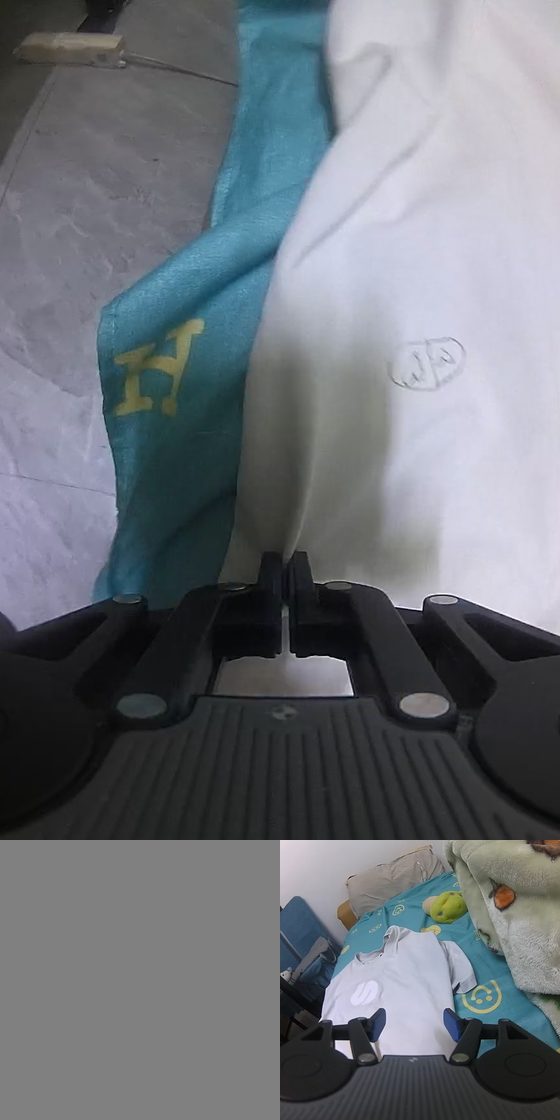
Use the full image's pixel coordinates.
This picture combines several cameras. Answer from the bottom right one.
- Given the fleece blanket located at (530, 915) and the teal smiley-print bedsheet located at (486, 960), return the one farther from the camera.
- the teal smiley-print bedsheet
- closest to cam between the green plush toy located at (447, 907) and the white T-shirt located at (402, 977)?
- the white T-shirt
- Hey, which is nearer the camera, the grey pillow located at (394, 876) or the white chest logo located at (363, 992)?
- the white chest logo
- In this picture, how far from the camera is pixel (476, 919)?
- about 32 centimeters
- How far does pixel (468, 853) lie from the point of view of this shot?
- about 20 centimeters
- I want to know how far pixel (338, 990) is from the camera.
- about 53 centimeters
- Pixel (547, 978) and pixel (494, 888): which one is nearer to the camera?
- pixel (547, 978)
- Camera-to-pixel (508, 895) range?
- about 19 centimeters
